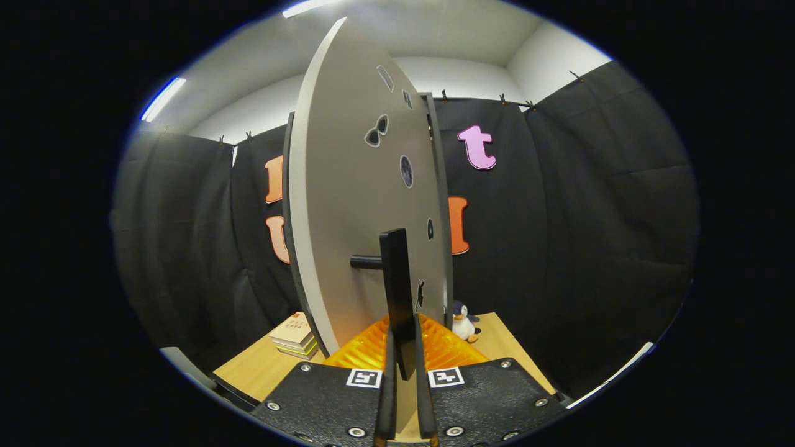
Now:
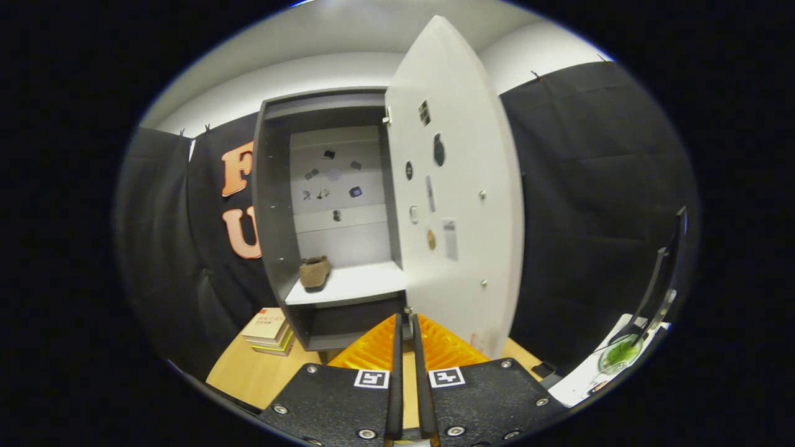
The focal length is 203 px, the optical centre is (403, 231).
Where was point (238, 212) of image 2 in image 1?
[281, 219]
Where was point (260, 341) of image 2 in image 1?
[285, 344]
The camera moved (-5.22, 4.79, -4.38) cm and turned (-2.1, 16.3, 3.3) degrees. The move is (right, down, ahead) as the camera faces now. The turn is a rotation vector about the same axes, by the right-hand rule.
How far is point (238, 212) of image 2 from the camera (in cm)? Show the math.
Same point in image 1: (281, 219)
Lens distortion: too large to triangulate
Estimated depth ≈ 73.2 cm
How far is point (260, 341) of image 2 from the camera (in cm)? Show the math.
Same point in image 1: (285, 344)
Lens distortion: too large to triangulate
Estimated depth ≈ 46.2 cm
